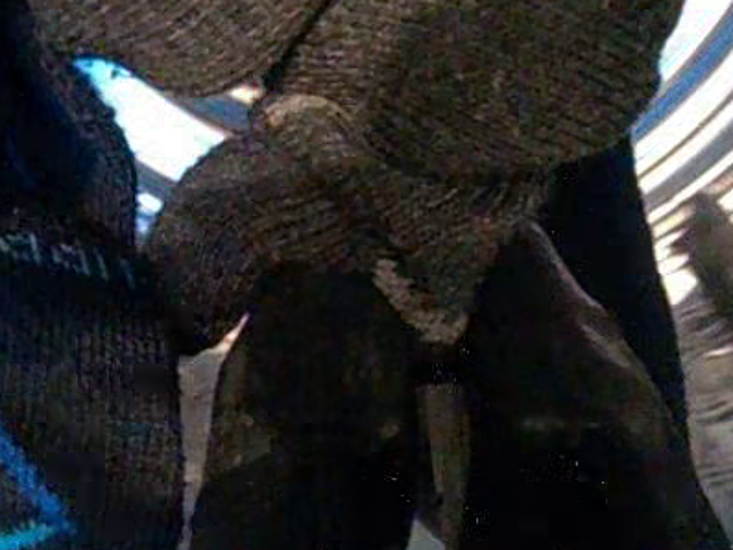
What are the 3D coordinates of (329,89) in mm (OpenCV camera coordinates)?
(-3, -15, 59)

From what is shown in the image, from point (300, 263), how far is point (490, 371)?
0.019m

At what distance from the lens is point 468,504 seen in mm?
69

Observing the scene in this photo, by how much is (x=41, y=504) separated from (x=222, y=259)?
0.028 meters

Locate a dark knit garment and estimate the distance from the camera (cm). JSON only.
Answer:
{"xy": [338, 50], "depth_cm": 5.7}

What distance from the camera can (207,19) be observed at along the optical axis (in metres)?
0.055

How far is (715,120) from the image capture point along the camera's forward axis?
448 mm

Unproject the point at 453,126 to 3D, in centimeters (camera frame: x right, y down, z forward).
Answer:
(0.7, -1.2, 6.0)

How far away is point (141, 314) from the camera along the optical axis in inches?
2.83

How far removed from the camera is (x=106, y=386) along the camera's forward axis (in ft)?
0.224

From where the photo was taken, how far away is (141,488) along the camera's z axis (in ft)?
0.231

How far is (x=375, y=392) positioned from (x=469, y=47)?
0.028m

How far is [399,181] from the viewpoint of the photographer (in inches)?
2.48

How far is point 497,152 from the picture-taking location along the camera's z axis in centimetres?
6.1

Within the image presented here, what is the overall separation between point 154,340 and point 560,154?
0.041 meters
